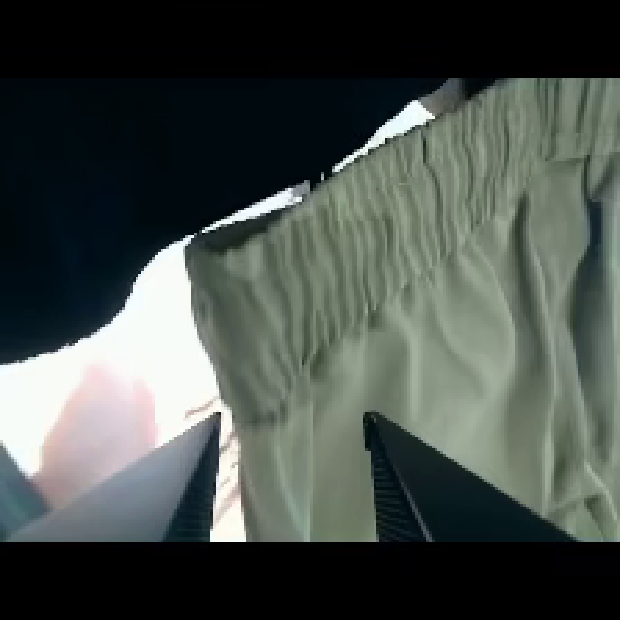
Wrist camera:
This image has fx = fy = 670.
(1) From the camera, how far is pixel [70, 449]?
Solution: 7.6 inches
(2) camera to pixel [59, 471] distance pls
Solution: 7.6 inches
(3) need distance pixel [76, 377] to pixel [29, 394]
Solution: 0.5 inches
(4) Let me know the depth of pixel [29, 394].
Solution: 7.2 inches
(5) What's the distance from my viewpoint to pixel [26, 369]?
Solution: 7.1 inches
(6) How far would I have to move to get from pixel [125, 322] to pixel [70, 449] in a straight line?
Solution: 1.6 inches
(7) How far does pixel [76, 377] lie from the point of view of this shot?
Solution: 7.5 inches
(8) Tell me how far into the scene pixel [125, 322] sits, measured from the camera.
Solution: 7.8 inches
